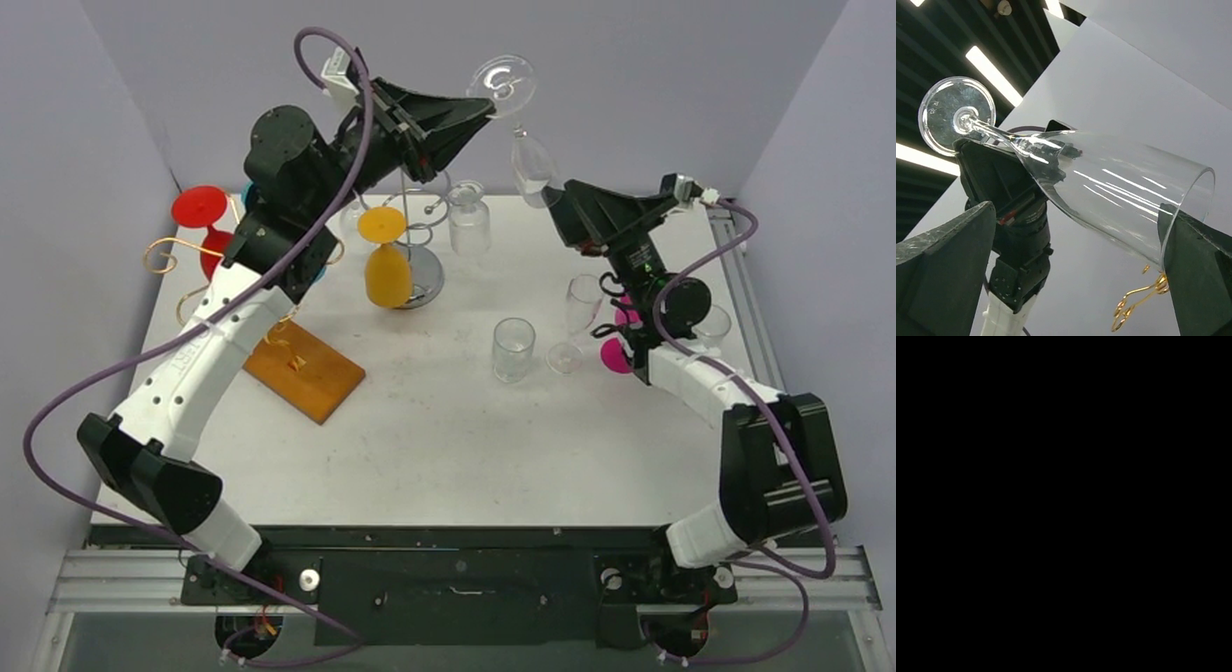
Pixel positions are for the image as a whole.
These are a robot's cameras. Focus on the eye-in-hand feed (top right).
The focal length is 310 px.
### What's the camera depth reading for the bowl at (1110, 184)?
14.5 centimetres

### How big is the sideways gap from the hand to the bowl at (1110, 184), and which way?
right by 1.7 centimetres

